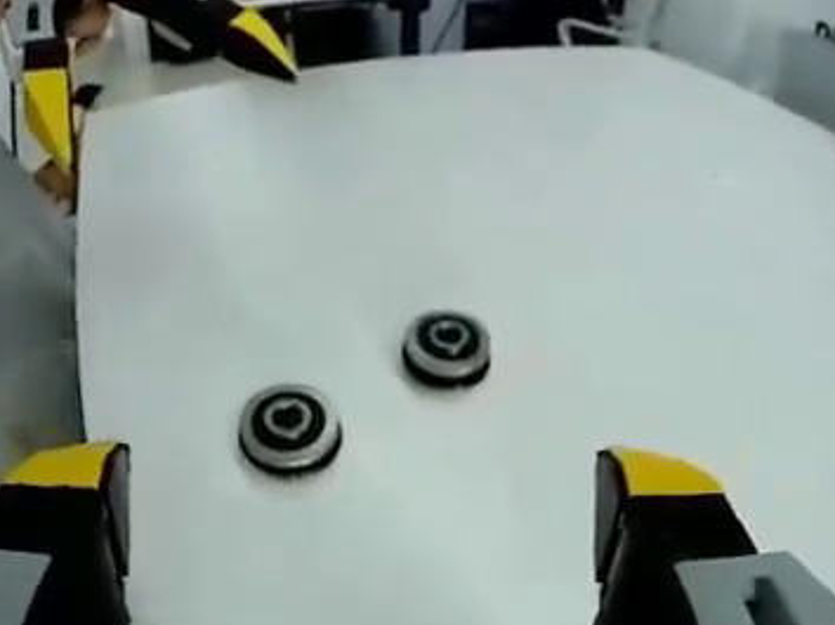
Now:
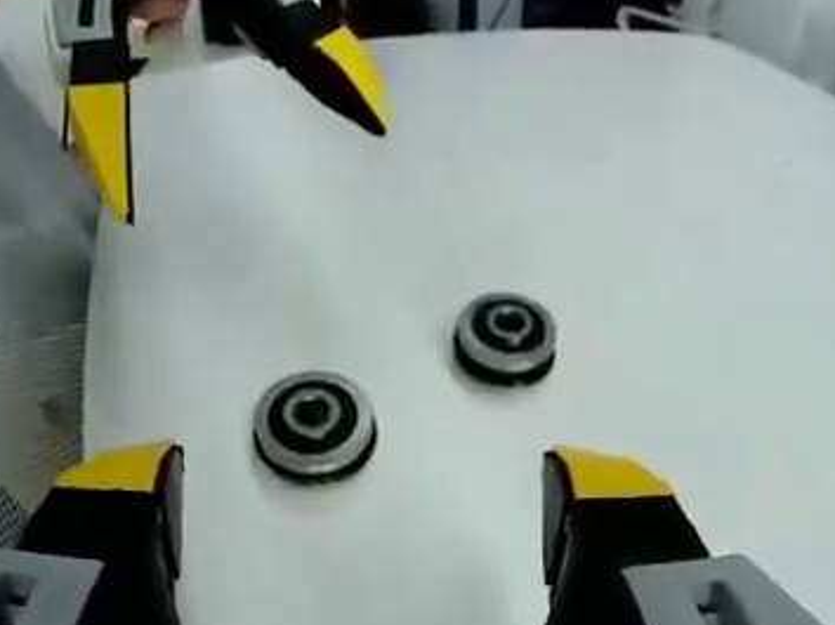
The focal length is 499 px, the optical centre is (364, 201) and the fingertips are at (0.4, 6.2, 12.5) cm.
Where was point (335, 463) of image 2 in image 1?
[309, 458]
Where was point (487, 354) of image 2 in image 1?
[431, 363]
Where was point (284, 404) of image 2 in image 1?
[264, 411]
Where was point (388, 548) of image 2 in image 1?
[358, 530]
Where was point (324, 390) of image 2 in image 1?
[297, 399]
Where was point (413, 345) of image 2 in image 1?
[366, 356]
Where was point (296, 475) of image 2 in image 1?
[276, 470]
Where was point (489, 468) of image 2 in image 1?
[438, 462]
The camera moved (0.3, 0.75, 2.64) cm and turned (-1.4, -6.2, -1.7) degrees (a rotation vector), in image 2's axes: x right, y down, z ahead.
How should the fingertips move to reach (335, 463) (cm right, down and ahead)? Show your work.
In image 1: (309, 458)
Lens distortion: too large to triangulate
Depth ≈ 15.0 cm
Right of the camera ≈ -1.0 cm
Down from the camera ≈ 8.8 cm
From the fingertips = (right, down, depth) − fingertips = (-1.0, 8.8, 15.0) − (0.4, 6.2, 12.5) = (-1.4, 2.6, 2.5) cm
Between the fingers? no
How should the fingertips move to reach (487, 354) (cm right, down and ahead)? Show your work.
In image 1: (431, 363)
Lens distortion: small
Without the rotation = (431, 363) rotated by (1.4, 6.2, 1.7) degrees = (481, 355)
Parallax in x = 481 − 487 = -6 px, too small to triangulate
Depth ≈ 18.4 cm
Right of the camera ≈ 4.8 cm
Down from the camera ≈ 6.0 cm
From the fingertips = (right, down, depth) − fingertips = (4.8, 6.0, 18.4) − (0.4, 6.2, 12.5) = (4.4, -0.2, 5.9) cm
Between the fingers? no
